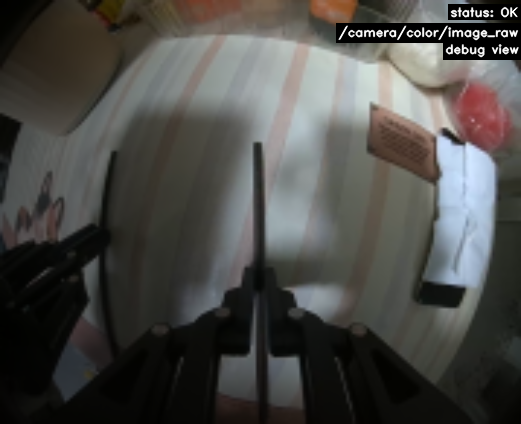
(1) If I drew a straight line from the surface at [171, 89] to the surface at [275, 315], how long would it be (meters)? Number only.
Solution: 0.198
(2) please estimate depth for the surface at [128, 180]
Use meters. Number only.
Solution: 0.146
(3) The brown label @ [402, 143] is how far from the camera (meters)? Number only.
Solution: 0.127
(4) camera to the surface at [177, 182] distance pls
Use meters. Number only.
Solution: 0.142
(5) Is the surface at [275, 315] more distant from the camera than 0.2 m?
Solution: no
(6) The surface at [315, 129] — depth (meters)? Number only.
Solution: 0.133
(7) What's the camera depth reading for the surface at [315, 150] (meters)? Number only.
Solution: 0.134
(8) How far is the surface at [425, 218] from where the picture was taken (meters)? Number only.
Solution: 0.125
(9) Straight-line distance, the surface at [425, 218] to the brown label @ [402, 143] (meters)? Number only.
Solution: 0.065
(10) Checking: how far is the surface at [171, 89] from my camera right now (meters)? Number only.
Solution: 0.144
